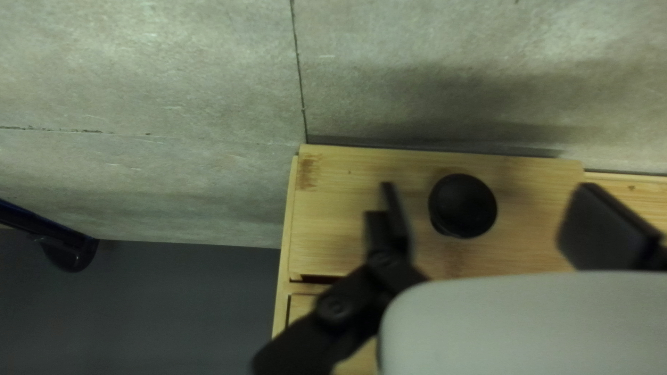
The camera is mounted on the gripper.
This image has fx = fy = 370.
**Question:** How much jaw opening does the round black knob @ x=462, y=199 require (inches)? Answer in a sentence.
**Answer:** To grasp the round black knob @ x=462, y=199, the gripper must open about 1.3 inches.

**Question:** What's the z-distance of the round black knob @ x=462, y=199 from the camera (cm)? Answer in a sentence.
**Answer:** The camera is separated from the round black knob @ x=462, y=199 by 18.9 centimeters.

